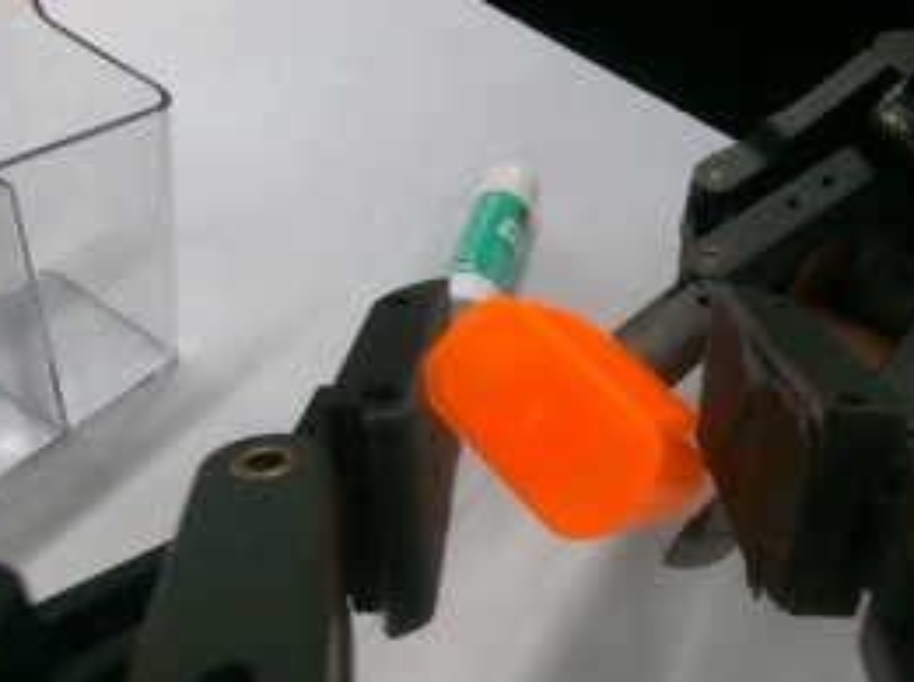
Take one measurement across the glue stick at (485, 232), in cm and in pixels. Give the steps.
Real size ≈ 2.5 cm
Edge pixels: (463, 226), (527, 243)
Size in pixels = √((527 − 463)² + (243 − 226)²) = 66 px
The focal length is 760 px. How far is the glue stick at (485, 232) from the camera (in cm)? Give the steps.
Distance = focal length × real size / size in pixels = 760 × 2.5 / 66 = 28.8 cm
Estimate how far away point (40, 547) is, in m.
0.183
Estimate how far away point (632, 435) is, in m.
0.092
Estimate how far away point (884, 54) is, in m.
0.179
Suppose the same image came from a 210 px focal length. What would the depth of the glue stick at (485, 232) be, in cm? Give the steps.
Distance = focal length × real size / size in pixels = 210 × 2.5 / 66 = 8.0 cm
